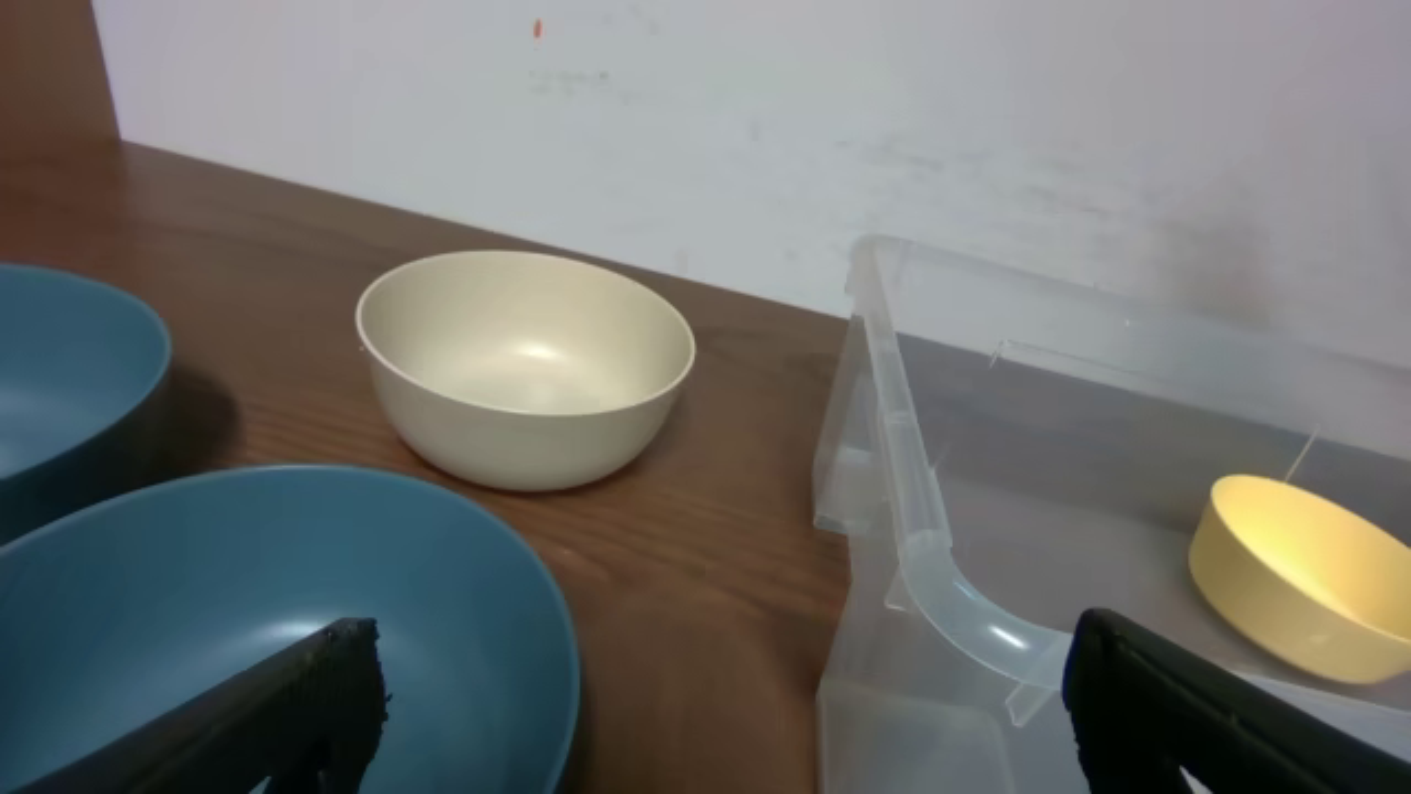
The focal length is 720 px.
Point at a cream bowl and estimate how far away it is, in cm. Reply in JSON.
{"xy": [532, 353], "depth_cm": 43.8}
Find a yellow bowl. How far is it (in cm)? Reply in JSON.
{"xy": [1275, 585], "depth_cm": 34.5}
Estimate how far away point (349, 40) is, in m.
0.54
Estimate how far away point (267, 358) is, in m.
0.40
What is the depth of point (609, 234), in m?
0.60
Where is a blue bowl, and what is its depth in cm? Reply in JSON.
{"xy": [184, 576], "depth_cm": 24.3}
